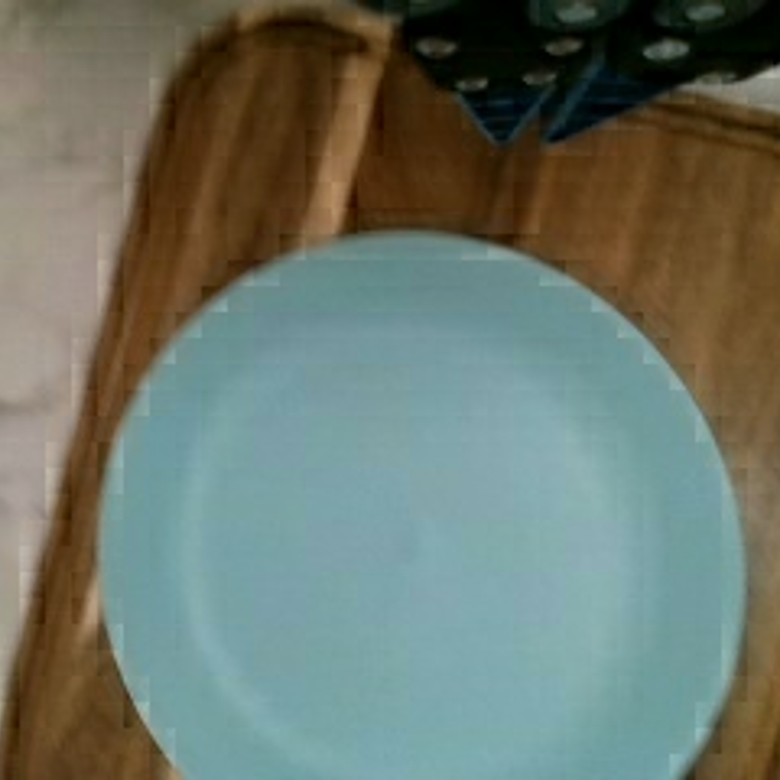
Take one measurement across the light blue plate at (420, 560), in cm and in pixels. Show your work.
Real size ≈ 25.0 cm
Edge pixels: (105, 507), (736, 507)
Apparent size = 736 - 105 = 631 px
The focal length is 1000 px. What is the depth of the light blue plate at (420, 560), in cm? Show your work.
Depth = focal length · real size / apparent size = 1000 · 25.0 / 631 = 39.6 cm
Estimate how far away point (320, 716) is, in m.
0.419
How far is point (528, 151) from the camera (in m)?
0.408
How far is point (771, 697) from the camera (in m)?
0.396
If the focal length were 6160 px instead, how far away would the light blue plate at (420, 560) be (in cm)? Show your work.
Depth = focal length · real size / apparent size = 6160 · 25.0 / 631 = 244.1 cm
